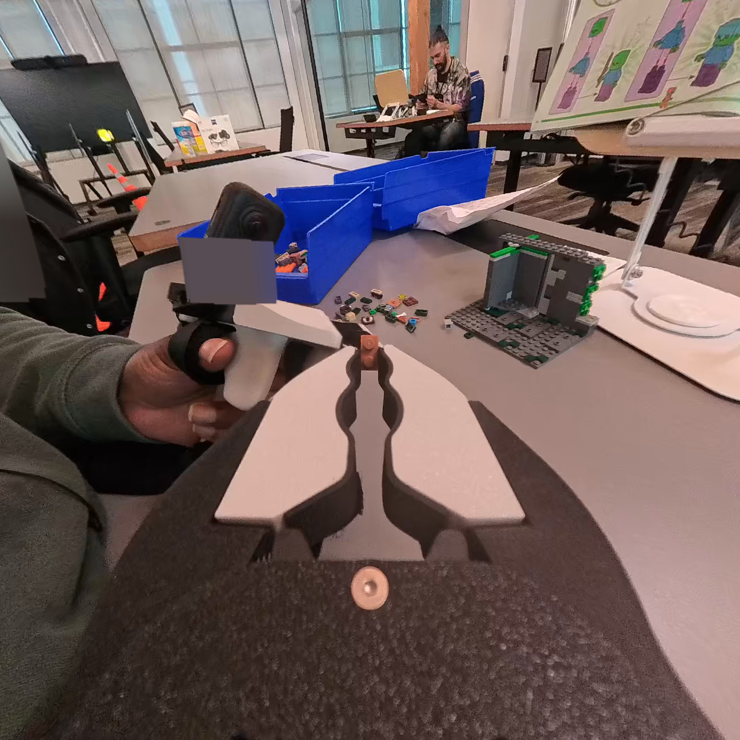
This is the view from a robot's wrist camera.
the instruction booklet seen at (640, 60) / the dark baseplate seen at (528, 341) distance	26 centimeters
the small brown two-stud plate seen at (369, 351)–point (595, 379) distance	25 centimeters
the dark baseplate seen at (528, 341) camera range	33 centimeters
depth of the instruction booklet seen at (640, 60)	27 centimeters
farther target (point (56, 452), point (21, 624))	point (56, 452)
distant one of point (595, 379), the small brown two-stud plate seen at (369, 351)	point (595, 379)
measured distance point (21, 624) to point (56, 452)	11 centimeters
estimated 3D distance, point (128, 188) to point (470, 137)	450 centimeters
